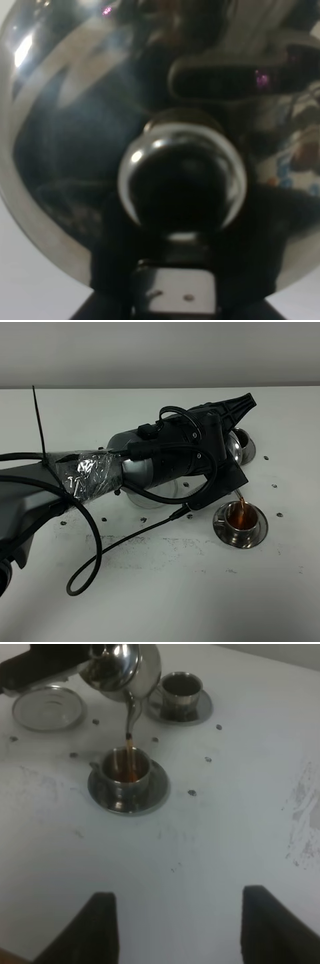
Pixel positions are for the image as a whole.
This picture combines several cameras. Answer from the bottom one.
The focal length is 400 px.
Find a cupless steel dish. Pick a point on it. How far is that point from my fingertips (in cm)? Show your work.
Where the fingertips would meet: pixel (175, 909), depth ~ 12.0 cm
Cupless steel dish: pixel (49, 709), depth ~ 56.3 cm
Forward = object depth - fingertip depth = 56.3 - 12.0 = 44.3 cm
Right of the fingertips ~ -15.8 cm
Down from the fingertips ~ -16.7 cm
Straight-line distance = sqrt(forward**2 + right**2 + down**2) = sqrt(44.3**2 + (-15.8)**2 + (-16.7)**2) = 49.9 cm
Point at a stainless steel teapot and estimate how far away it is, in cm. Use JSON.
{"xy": [121, 667], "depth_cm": 36.1}
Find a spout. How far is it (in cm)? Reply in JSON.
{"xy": [130, 710], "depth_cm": 40.6}
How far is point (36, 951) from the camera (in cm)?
34.5
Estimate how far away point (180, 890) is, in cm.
39.7
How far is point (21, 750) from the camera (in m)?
0.513
